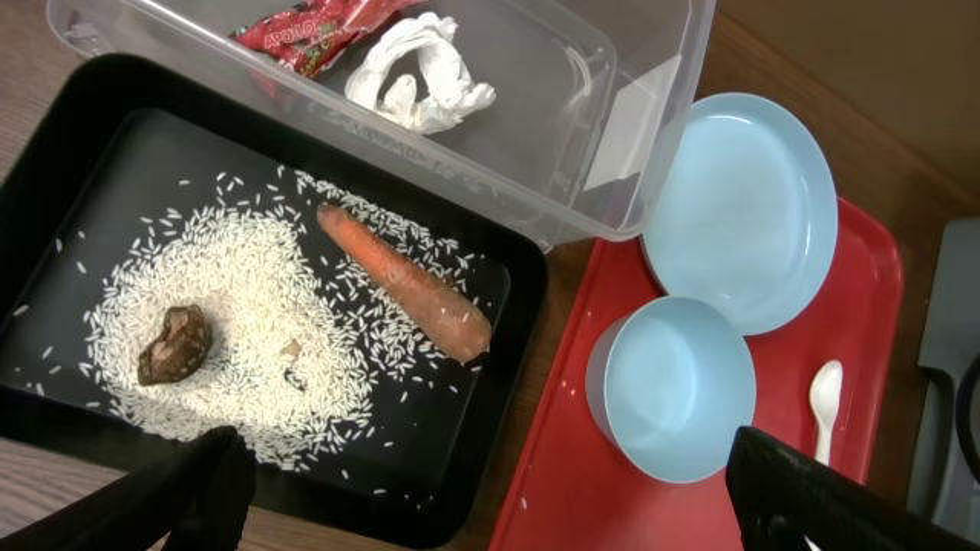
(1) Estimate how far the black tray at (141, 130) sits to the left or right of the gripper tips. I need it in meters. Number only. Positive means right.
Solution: -0.198
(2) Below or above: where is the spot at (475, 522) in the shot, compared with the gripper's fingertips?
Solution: below
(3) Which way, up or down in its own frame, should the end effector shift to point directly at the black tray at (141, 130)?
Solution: up
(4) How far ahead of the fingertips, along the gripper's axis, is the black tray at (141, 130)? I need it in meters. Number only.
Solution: 0.216
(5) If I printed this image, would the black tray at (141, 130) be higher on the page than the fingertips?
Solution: yes
